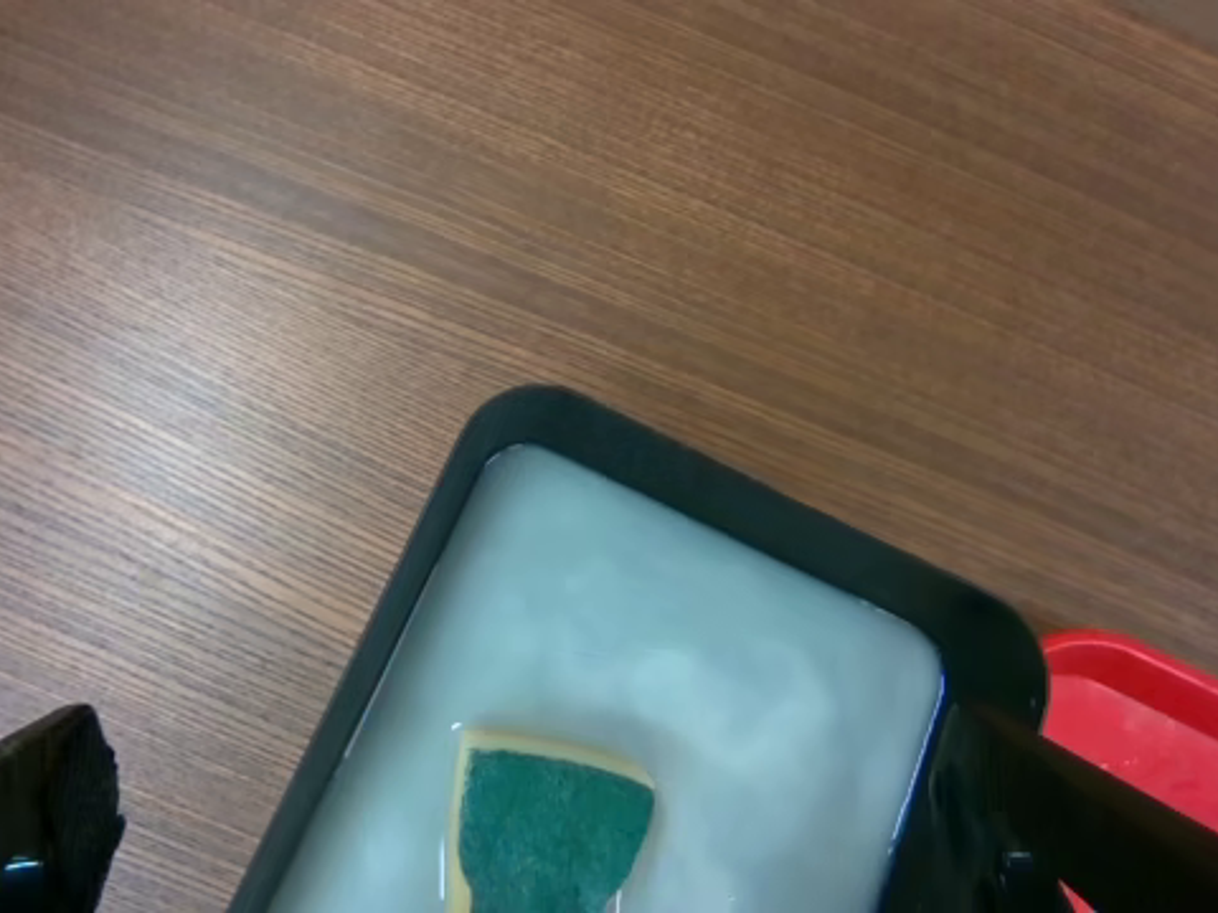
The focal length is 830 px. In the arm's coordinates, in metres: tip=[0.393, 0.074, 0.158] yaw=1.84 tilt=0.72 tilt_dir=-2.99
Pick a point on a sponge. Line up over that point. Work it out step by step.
Sponge: pixel (551, 800)
Where the gripper would land: (465, 703)
Gap right in the image ≈ 0.023 m
Gap up in the image ≈ -0.024 m
Image right, in the arm's axes = (cos(yaw), sin(yaw)) = (cos(1.84), sin(1.84)) = (-0.266, 0.964)
Image up, in the arm's axes = (-sin(yaw), cos(yaw)) = (-0.964, -0.266)
Move = gap right × image right + gap up × image up = 0.023 × (-0.266, 0.964) + (-0.024) × (-0.964, -0.266) = (0.017, 0.029) m
Target = tip + move = (0.393, 0.074) + (0.017, 0.029) = (0.410, 0.103) m
Distance to move = √(0.017² + 0.029²) = 0.034 m
Lined up to begin with (within 0.02 m)? 0.034 ≥ 0.02, so no
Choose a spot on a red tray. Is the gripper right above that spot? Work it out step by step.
Red tray: pixel (1181, 734)
Where the gripper would land: (465, 703)
Gap right in the image ≈ 0.244 m
Gap up in the image ≈ -0.010 m
Image right, in the arm's axes = (cos(yaw), sin(yaw)) = (cos(1.84), sin(1.84)) = (-0.266, 0.964)
Image up, in the arm's axes = (-sin(yaw), cos(yaw)) = (-0.964, -0.266)
Move = gap right × image right + gap up × image up = 0.244 × (-0.266, 0.964) + (-0.010) × (-0.964, -0.266) = (-0.055, 0.238) m
Target = tip + move = (0.393, 0.074) + (-0.055, 0.238) = (0.338, 0.312) m
Distance to move = √((-0.055)² + 0.238²) = 0.244 m
Lined up (within 0.02 m)? 0.244 ≥ 0.02, so no
